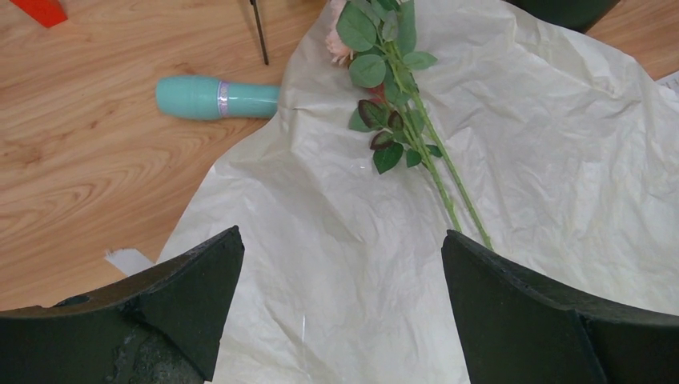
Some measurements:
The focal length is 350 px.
Which word, right or left, makes 'the teal tube is not to the ___ of the gripper' true from the camera's view?
right

Would the teal tube sit on the left once the photo is rotated through 180 degrees?
no

If the photo were flipped horizontally, which side would the paper at (555, 116) be on, right or left?
left

